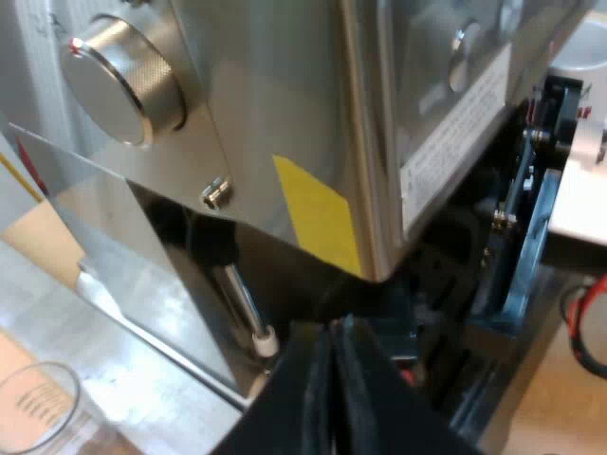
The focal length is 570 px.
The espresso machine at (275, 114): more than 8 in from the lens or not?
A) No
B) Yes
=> A
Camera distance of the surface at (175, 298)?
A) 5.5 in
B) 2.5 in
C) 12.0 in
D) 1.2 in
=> C
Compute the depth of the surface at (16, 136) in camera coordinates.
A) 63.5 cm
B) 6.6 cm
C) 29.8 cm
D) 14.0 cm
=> C
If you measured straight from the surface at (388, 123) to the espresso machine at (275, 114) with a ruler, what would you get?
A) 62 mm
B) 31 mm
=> B
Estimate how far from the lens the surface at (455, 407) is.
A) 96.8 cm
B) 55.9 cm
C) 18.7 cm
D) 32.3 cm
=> D
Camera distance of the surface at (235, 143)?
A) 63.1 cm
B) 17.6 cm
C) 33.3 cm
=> B
